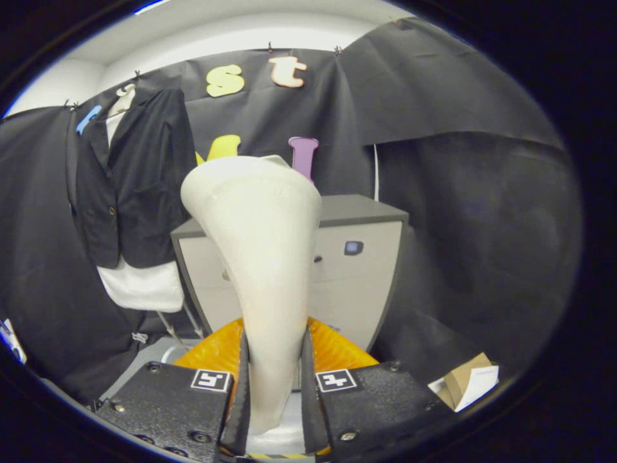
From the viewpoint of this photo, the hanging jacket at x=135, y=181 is 40 centimetres away.
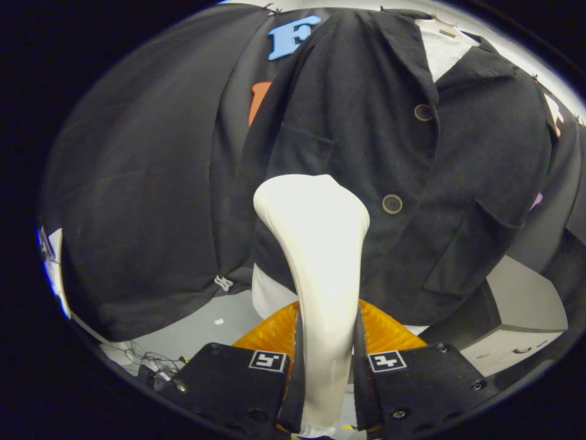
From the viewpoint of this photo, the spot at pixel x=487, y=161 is 12 centimetres away.
